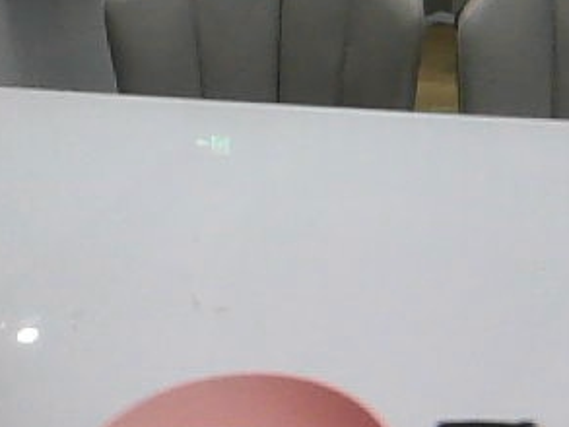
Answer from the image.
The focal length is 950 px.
less depth (the surface at [300, 218] vs the surface at [51, 383]):
the surface at [51, 383]
estimated 3D distance, the surface at [286, 261] to the surface at [51, 383]:
0.193 metres
the surface at [22, 231] camera depth:
0.736 metres
closer to viewer the surface at [286, 261] vs the surface at [294, 365]:
the surface at [294, 365]
nearer of the surface at [548, 307] and the surface at [82, 233]:
the surface at [548, 307]
distance the surface at [22, 231] to the surface at [300, 218]:
0.211 metres
dist the surface at [548, 307] to the surface at [294, 365]:
0.170 metres
